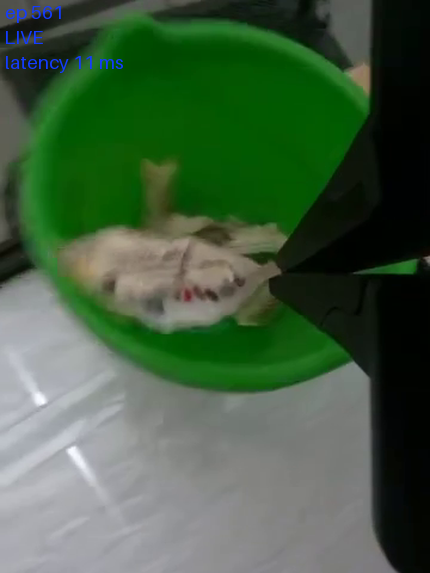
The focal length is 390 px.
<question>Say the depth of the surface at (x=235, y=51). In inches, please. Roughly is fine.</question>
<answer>8 inches</answer>
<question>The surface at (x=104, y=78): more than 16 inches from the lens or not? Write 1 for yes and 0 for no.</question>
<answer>0</answer>
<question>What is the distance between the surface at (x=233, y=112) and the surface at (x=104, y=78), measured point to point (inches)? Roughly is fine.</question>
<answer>3 inches</answer>
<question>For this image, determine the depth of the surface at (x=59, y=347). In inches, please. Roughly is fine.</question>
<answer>10 inches</answer>
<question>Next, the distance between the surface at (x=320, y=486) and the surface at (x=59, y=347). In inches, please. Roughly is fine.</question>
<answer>8 inches</answer>
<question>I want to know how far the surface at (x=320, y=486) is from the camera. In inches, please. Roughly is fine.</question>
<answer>10 inches</answer>
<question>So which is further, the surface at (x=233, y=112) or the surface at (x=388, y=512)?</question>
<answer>the surface at (x=233, y=112)</answer>
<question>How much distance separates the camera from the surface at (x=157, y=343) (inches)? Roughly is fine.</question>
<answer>6 inches</answer>
